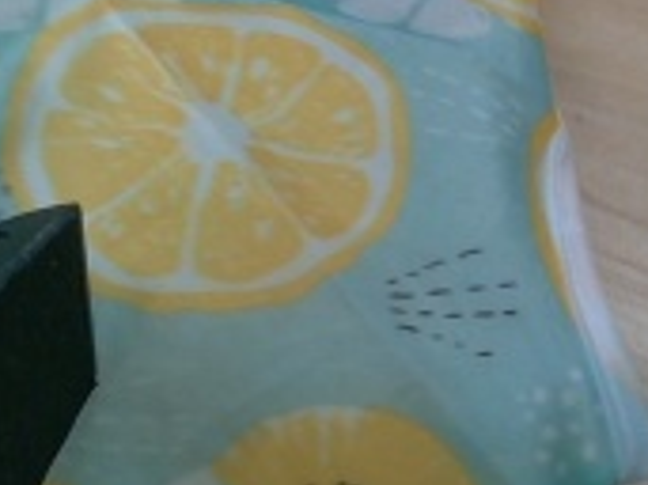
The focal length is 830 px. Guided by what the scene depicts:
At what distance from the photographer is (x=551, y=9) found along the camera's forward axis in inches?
6.80

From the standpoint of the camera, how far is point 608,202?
15.6 centimetres

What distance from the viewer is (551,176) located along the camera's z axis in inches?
6.16

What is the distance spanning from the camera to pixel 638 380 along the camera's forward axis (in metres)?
0.142

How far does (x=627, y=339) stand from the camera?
0.145 meters

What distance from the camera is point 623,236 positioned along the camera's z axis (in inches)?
6.02
